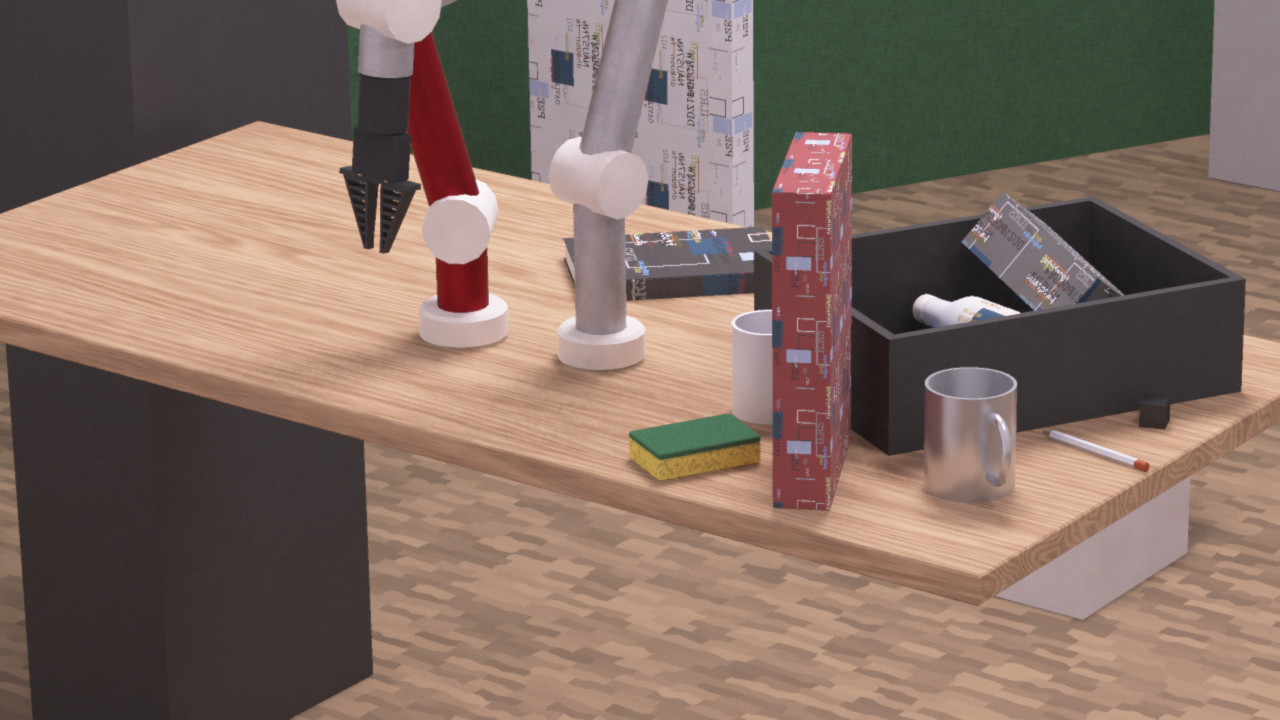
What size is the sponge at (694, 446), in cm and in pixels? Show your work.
Physical span ≈ 12.4 cm
Endpoints: (631, 458), (758, 435)
Apparent span = √((758 − 631)² + (458 − 435)²) = 129 px
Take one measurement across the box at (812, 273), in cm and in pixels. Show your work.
Physical span ≈ 35.8 cm
Endpoints: (812, 133), (812, 509)
Apparent span = 509 − 133 = 376 px
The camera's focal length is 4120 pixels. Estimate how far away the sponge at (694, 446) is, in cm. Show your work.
Depth = focal length × physical span / apparent span = 4120 × 12.4 / 129 = 396.0 cm
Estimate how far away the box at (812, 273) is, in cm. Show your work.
Depth = focal length × physical span / apparent span = 4120 × 35.8 / 376 = 392.3 cm
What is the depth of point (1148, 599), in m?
5.789
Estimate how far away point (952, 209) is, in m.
7.456
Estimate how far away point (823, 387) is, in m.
3.821
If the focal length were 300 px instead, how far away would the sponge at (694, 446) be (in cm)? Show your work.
Depth = focal length × physical span / apparent span = 300 × 12.4 / 129 = 28.8 cm
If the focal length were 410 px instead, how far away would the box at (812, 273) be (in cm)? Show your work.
Depth = focal length × physical span / apparent span = 410 × 35.8 / 376 = 39.0 cm
